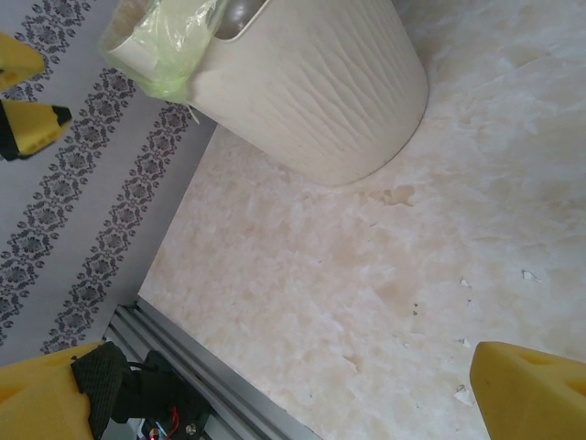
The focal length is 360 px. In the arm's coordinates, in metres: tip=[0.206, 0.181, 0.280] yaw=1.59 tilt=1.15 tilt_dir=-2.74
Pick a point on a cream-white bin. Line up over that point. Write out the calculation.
Cream-white bin: pixel (320, 82)
Where the gripper would land: (525, 415)
Error right in the picture ~ -0.055 m
Error up in the picture ~ 0.270 m
Picture right, in the arm's axes = (cos(yaw), sin(yaw)) = (cos(1.59), sin(1.59)) = (-0.019, 1.000)
Picture up, in the arm's axes = (-sin(yaw), cos(yaw)) = (-1.000, -0.019)
Move = error right * picture right + error up * picture up = -0.055 * (-0.019, 1.000) + 0.270 * (-1.000, -0.019) = (-0.269, -0.060) m
Target = tip + move = (0.206, 0.181) + (-0.269, -0.060) = (-0.063, 0.121) m
Distance to move = sqrt((-0.269)**2 + (-0.060)**2) = 0.276 m
Lined up before moving (within 0.02 m)? 0.276 >= 0.02, so no
